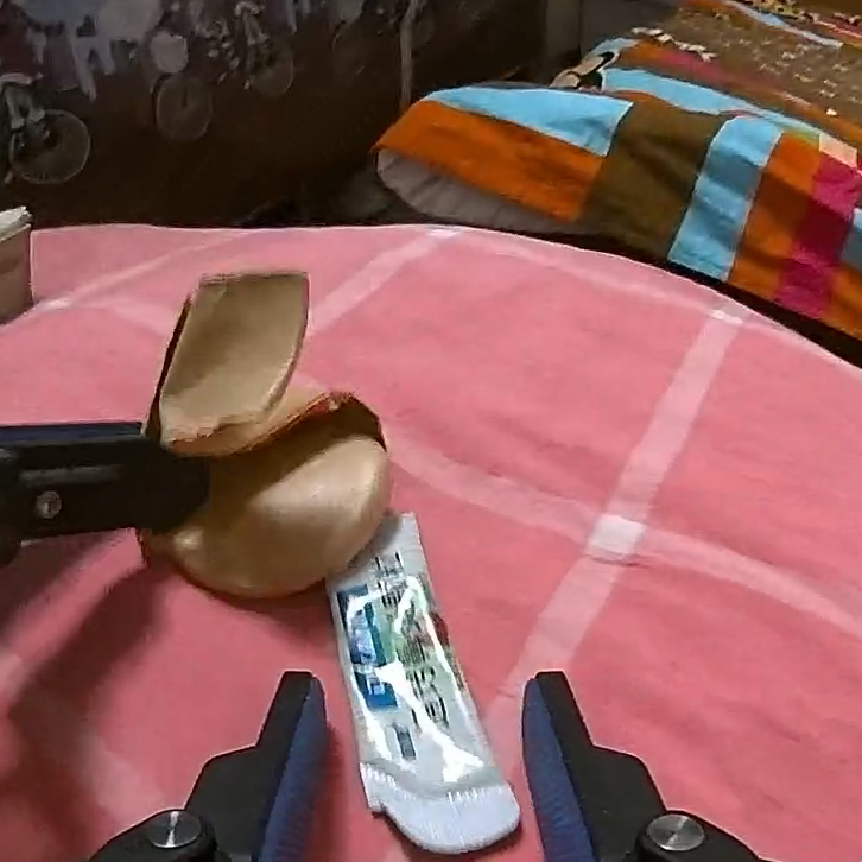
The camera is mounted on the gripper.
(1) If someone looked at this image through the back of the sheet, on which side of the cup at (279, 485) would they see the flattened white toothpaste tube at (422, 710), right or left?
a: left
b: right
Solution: a
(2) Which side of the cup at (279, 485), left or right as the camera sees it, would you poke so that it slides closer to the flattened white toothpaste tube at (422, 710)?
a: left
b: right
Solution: a
